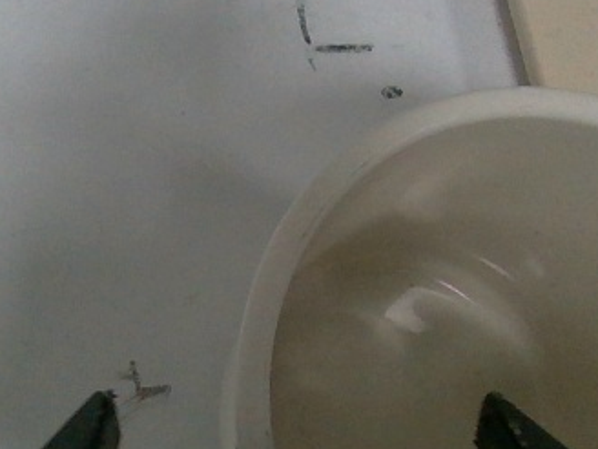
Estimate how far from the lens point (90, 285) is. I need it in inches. 7.0 in.
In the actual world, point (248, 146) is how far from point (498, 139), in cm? 8.9 cm.
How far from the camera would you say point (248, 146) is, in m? 0.197 m.
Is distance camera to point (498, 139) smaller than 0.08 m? Nope.
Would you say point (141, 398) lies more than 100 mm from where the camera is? Yep.
